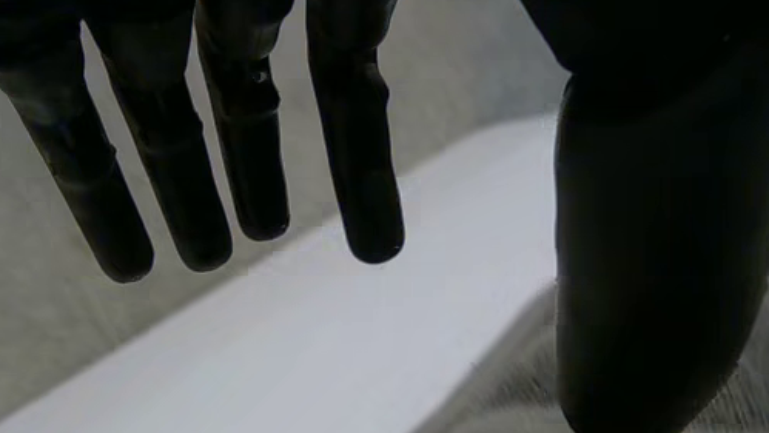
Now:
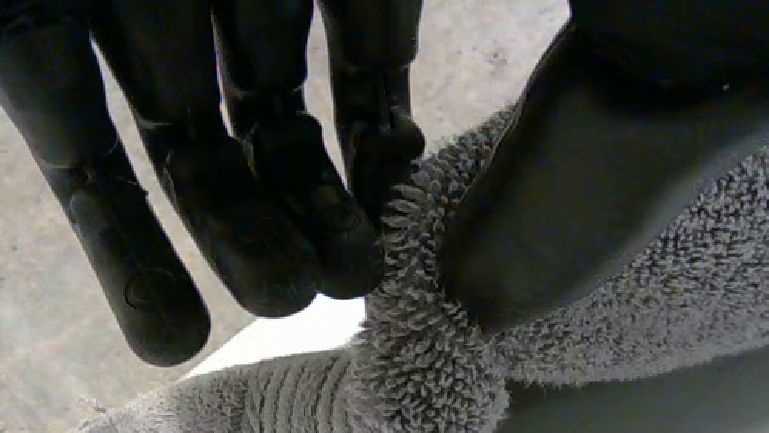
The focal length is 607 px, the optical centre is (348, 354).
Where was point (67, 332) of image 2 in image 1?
out of view
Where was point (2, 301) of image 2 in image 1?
out of view
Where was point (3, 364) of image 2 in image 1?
out of view
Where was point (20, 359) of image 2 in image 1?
out of view
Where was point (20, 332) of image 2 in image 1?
out of view
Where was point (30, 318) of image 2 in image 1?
out of view
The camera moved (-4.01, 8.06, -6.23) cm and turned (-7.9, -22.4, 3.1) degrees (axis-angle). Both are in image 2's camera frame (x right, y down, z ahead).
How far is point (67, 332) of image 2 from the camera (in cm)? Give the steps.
Same point in image 1: out of view, so can't triangulate
Estimated depth ~ 65.7 cm
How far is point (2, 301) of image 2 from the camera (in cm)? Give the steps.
Same point in image 1: out of view, so can't triangulate
Estimated depth ~ 63.1 cm
